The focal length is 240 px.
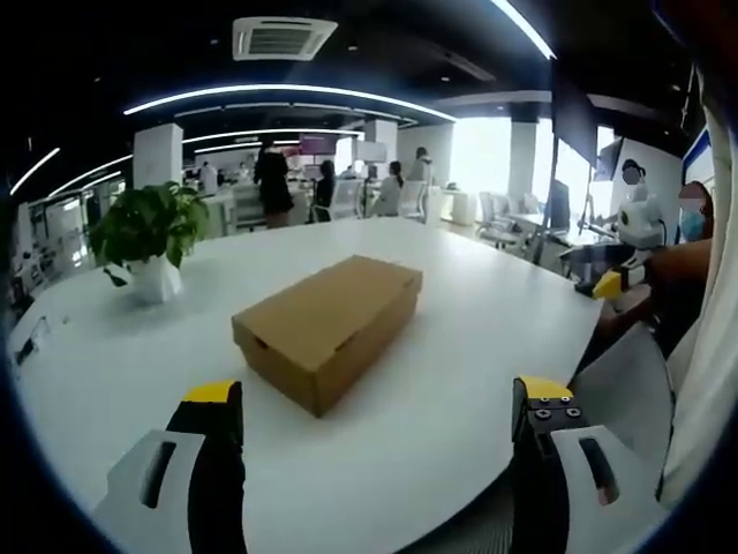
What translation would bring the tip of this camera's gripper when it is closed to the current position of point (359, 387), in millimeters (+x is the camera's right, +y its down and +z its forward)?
(-23, 103, 185)

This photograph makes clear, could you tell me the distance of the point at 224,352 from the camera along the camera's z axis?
0.34m

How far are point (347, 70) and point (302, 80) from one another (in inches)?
32.97

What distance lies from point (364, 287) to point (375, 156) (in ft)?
12.84

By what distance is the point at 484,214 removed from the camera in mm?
2961

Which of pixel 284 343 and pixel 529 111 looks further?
pixel 529 111

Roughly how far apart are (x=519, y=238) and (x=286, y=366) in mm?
3101

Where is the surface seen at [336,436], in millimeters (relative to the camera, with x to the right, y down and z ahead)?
(-48, 186, 233)

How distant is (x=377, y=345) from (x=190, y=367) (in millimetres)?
312

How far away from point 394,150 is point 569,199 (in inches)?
242.25

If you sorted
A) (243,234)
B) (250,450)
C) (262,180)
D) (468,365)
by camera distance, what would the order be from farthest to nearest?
(262,180) → (243,234) → (468,365) → (250,450)

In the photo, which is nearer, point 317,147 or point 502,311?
point 502,311

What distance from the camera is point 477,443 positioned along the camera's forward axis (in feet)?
0.72

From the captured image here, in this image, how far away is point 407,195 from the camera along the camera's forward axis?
10.779ft

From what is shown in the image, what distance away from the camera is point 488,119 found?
4355mm

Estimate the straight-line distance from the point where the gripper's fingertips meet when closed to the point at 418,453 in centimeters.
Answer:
18.1

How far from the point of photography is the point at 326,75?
3273mm

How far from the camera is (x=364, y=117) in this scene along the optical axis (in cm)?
568.1

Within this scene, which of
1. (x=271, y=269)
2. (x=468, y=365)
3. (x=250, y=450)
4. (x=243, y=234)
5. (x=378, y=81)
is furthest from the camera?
(x=378, y=81)

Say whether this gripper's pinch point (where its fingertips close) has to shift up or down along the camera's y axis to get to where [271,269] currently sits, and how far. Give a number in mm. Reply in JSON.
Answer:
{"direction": "up", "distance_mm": 66}

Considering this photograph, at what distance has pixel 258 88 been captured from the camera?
2.91m

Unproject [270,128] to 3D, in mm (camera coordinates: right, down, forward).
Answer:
(-2908, -3950, 5264)

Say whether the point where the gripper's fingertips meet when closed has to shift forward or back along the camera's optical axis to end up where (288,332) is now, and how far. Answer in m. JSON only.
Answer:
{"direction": "forward", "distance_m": 0.143}

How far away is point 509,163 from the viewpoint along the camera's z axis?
426.1 centimetres

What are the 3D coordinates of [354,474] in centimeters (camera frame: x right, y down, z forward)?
(-2.4, 20.7, 19.0)

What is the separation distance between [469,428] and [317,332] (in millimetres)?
223

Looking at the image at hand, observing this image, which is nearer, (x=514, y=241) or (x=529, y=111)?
(x=514, y=241)
